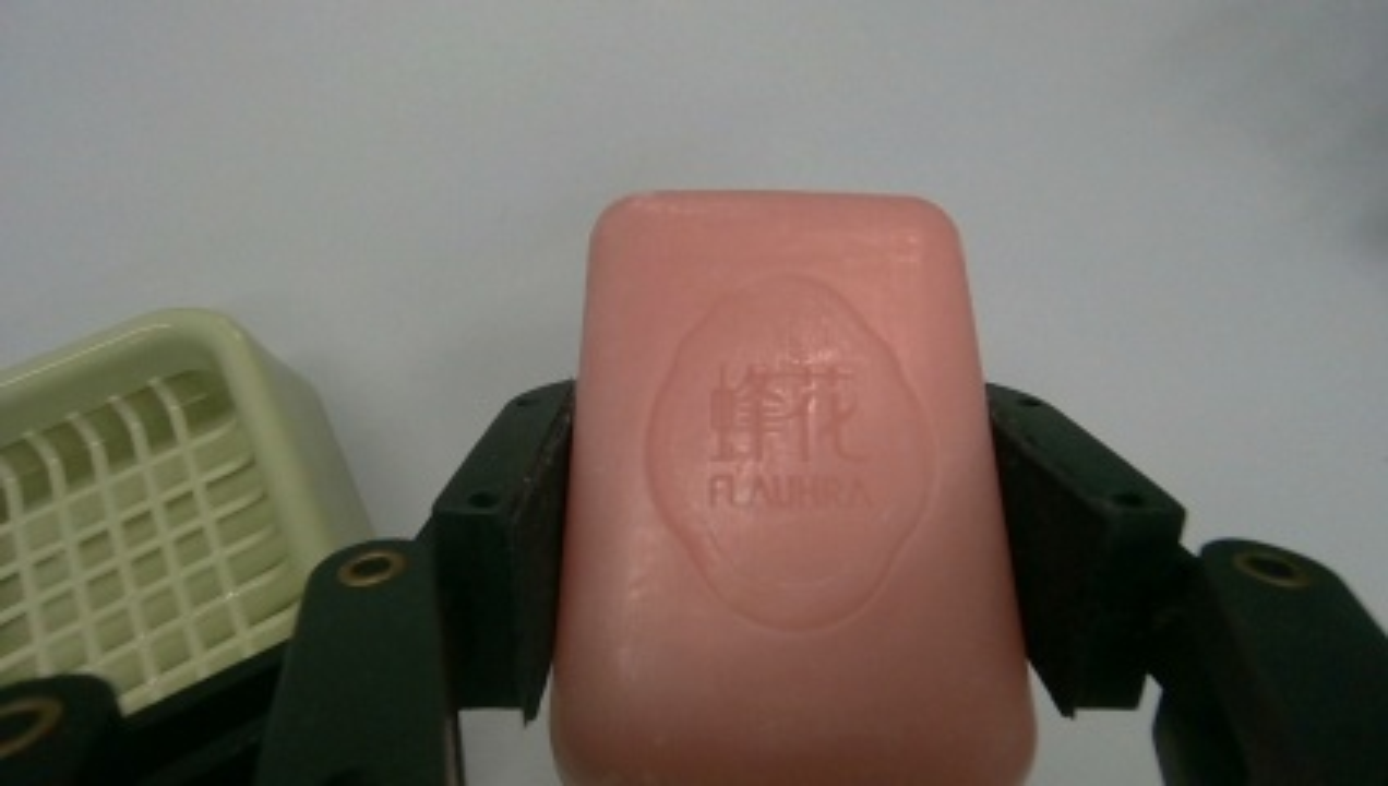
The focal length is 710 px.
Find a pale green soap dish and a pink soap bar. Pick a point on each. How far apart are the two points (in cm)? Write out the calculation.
Pale green soap dish: pixel (181, 502), depth ≈ 15.5 cm
Pink soap bar: pixel (793, 633), depth ≈ 7.2 cm
Offset across the image ≈ 12.3 cm
Depth offset = 15.5 − 7.2 = 8.3 cm
Total distance = √(offset across the image² + depth offset²) = √(12.3² + 8.3²) = 14.8 cm
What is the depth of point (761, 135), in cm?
23.2
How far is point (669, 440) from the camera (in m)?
0.080
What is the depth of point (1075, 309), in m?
0.204
